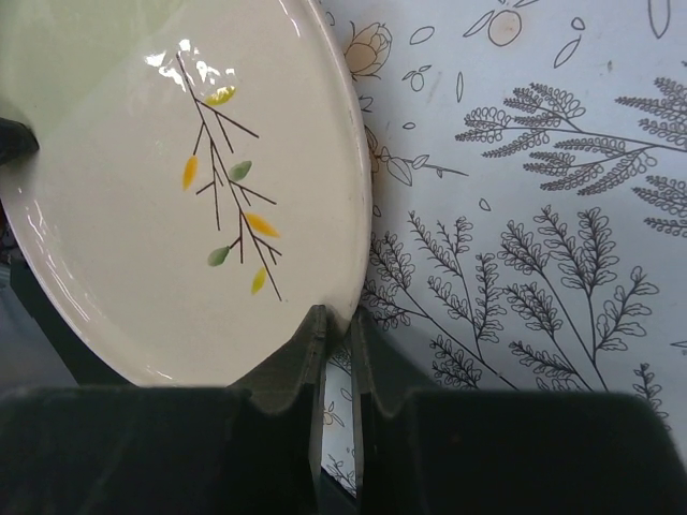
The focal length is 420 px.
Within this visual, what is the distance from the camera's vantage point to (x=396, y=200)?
14.1 cm

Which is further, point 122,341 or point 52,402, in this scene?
point 122,341

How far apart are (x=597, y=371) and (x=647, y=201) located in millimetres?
45

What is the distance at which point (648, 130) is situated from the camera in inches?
3.86

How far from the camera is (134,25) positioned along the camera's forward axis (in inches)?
6.48

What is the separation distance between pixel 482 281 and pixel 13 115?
0.238m

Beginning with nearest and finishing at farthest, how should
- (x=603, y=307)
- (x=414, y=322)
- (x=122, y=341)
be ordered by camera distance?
1. (x=603, y=307)
2. (x=414, y=322)
3. (x=122, y=341)

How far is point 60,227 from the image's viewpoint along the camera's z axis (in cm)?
22.1

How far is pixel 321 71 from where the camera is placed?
0.439 feet

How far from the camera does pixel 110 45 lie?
173 mm

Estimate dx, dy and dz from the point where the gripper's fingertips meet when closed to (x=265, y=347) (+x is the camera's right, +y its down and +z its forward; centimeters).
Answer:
(-3.1, 1.6, 2.3)

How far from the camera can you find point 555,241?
11.2cm

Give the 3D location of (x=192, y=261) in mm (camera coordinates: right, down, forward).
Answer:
(-66, 0, 183)

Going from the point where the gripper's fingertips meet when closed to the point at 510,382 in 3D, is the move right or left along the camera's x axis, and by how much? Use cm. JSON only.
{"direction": "right", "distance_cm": 5.0}

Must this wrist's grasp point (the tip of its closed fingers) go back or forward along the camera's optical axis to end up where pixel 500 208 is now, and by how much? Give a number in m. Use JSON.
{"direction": "back", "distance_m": 0.029}

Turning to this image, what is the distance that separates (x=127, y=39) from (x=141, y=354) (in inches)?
5.64

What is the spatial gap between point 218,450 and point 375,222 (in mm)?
118

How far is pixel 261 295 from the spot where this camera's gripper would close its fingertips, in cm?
3.7

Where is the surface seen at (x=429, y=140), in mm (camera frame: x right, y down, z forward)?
(27, -38, 131)

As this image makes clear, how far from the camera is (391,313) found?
0.146 meters

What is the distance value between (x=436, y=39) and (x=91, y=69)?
149 millimetres

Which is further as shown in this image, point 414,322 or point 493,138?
point 414,322

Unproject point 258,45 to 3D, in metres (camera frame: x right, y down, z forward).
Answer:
(-0.029, -0.074, 0.142)

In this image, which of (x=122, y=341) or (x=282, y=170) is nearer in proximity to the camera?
(x=282, y=170)

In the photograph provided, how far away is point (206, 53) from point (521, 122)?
113 mm

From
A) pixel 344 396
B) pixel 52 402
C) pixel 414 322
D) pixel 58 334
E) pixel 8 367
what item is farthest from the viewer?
pixel 8 367

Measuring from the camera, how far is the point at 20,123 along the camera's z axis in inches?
8.12
